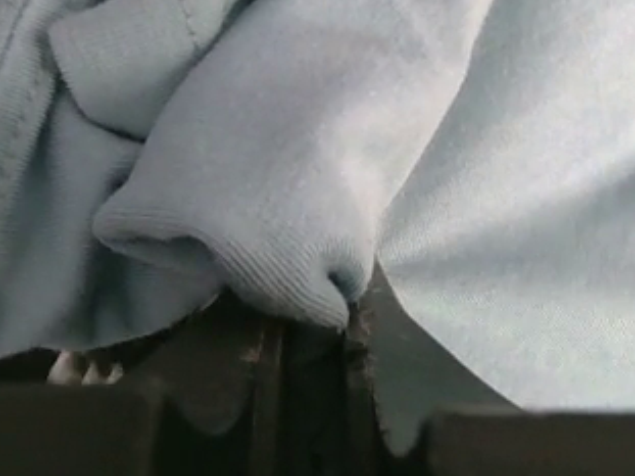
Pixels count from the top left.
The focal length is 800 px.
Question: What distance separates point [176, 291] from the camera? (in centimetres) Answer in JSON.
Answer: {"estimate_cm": 13.2}

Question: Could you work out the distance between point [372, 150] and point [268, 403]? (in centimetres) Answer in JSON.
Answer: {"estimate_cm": 4.8}

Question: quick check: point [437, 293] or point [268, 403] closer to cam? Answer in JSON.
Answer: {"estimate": "point [268, 403]"}

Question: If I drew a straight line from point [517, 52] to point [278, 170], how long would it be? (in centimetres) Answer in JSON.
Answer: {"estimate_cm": 6.5}

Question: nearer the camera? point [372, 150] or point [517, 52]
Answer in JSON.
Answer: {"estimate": "point [372, 150]"}

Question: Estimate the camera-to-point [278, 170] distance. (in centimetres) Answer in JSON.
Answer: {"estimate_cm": 10.6}

